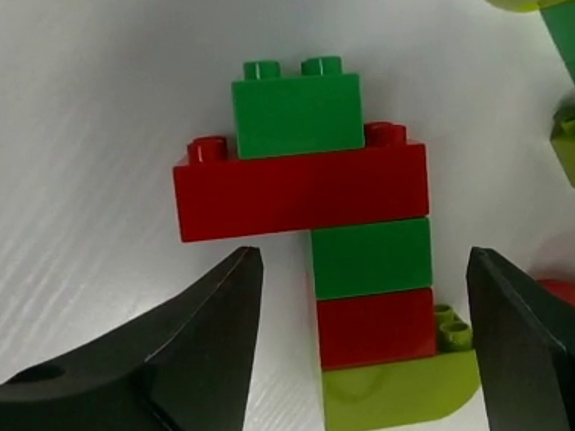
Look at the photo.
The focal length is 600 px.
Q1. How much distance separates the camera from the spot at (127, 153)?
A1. 17.8 centimeters.

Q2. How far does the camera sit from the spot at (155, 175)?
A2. 17.9 centimeters.

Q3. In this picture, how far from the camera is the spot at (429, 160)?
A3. 18.3 centimeters.

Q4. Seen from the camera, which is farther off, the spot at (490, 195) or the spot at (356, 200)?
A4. The spot at (490, 195).

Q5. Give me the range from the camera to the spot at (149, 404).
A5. 8.0 centimeters.

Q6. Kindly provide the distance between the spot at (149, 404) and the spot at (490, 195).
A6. 13.8 centimeters.

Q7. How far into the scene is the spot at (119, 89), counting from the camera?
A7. 17.4 centimeters.

